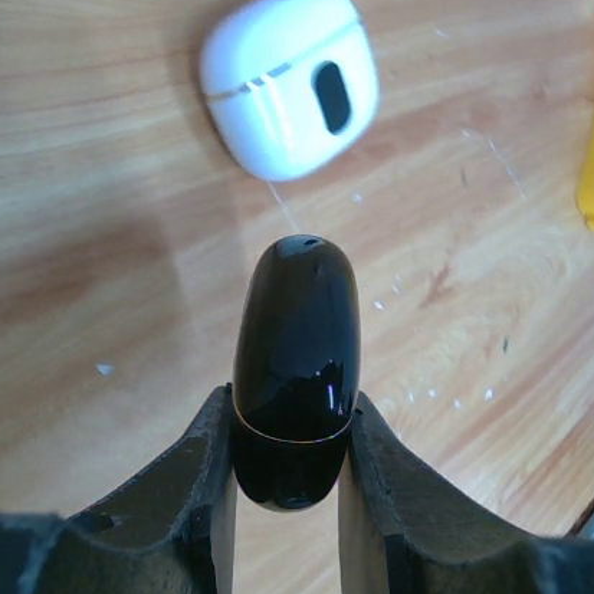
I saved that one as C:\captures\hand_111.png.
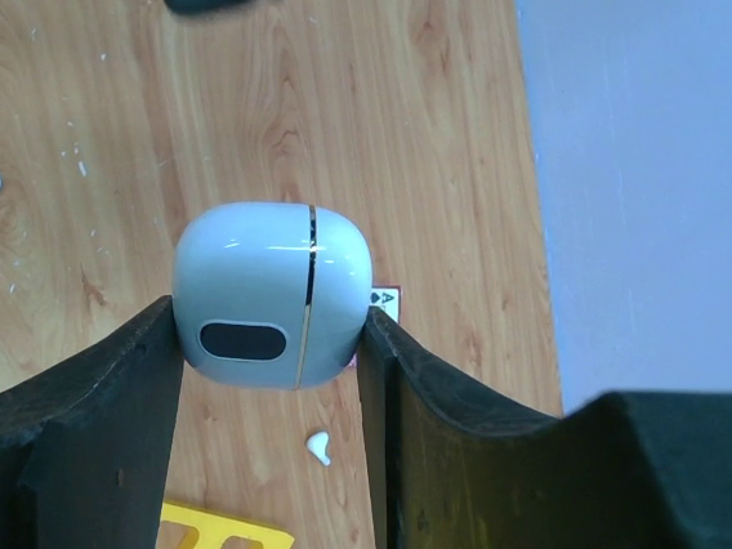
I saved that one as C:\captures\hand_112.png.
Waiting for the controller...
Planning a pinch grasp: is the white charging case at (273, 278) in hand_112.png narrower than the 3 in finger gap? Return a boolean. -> True
